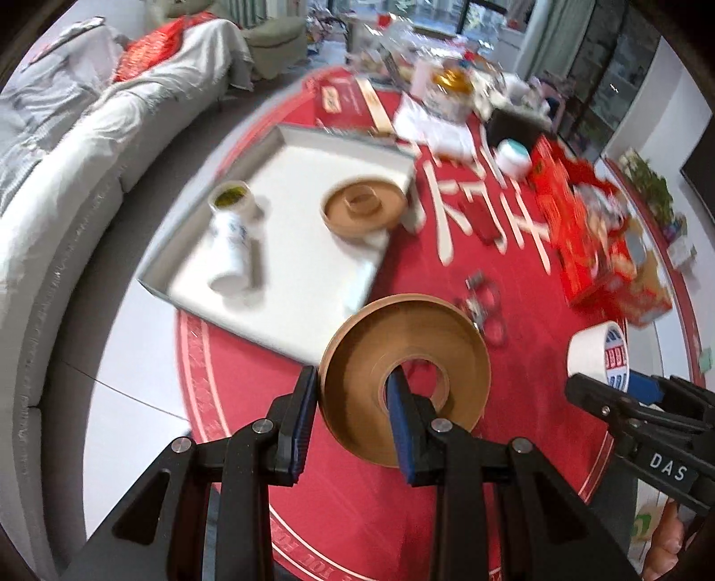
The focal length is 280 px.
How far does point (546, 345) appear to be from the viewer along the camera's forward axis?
247 mm

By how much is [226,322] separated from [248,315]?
2.2cm

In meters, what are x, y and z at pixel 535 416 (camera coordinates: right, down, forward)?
(0.184, 0.111, 0.212)

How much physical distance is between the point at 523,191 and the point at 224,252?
0.45m

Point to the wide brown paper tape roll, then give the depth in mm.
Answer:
[411,326], 124 mm

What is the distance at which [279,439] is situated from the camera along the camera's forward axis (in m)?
0.07

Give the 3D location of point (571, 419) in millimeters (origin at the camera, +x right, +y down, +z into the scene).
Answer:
(245, 126, 211)

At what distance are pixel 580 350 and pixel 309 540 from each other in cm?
23.7

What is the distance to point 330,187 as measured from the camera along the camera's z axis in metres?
0.31

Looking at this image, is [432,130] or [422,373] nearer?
[422,373]

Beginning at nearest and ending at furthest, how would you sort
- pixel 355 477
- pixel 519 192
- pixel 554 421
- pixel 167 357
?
pixel 355 477 → pixel 554 421 → pixel 519 192 → pixel 167 357

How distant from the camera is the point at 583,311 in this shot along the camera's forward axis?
27.3 cm

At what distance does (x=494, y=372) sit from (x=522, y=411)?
52 mm

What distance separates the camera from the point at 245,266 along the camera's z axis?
0.734ft

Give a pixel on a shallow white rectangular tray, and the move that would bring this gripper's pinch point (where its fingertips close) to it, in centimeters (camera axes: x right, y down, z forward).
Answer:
(286,148), offset (-9.3, -26.3, 21.4)

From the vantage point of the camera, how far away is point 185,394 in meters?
0.20

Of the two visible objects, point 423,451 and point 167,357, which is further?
point 167,357

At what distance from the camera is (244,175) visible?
0.993 feet

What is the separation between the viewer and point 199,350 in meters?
0.22
